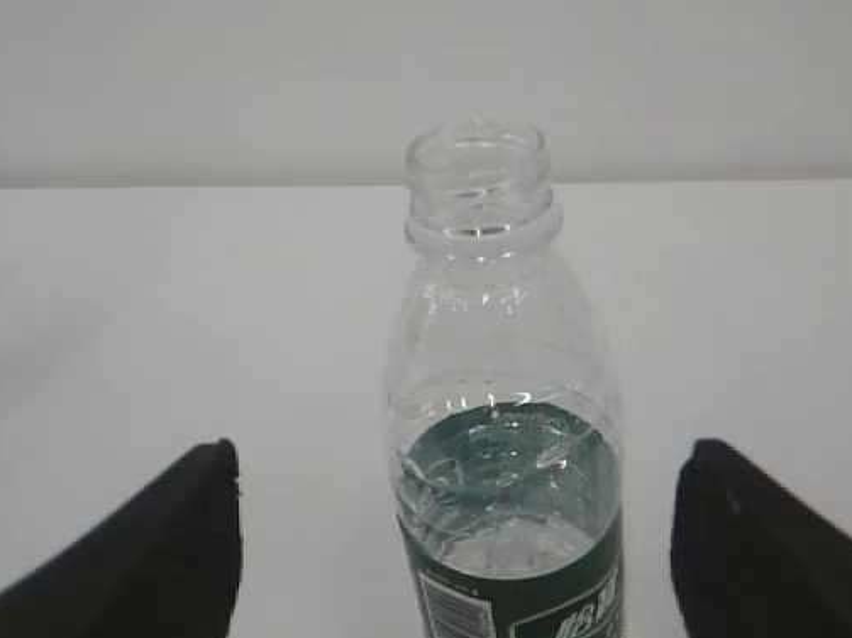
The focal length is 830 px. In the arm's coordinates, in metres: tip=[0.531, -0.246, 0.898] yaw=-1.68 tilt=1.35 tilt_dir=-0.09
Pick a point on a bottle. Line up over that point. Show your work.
Bottle: at (505, 528)
Where the gripper would land: below the image
Error right in the image ≈ 0.009 m
Error up in the image ≈ 0.038 m
Image right, in the arm's axes = (cos(yaw), sin(yaw)) = (cos(-1.68), sin(-1.68)) = (-0.109, -0.994)
Image up, in the arm's axes = (-sin(yaw), cos(yaw)) = (0.994, -0.109)
Move = error right * image right + error up * image up = 0.009 * (-0.109, -0.994) + 0.038 * (0.994, -0.109) = (0.037, -0.013) m
Goal = tip + move = (0.531, -0.246) + (0.037, -0.013) = (0.568, -0.259) m
Length of the move = sqrt(0.037^2 + (-0.013)^2) = 0.039 m
Lined up before moving (within 0.02 m)? 0.039 >= 0.02, so no
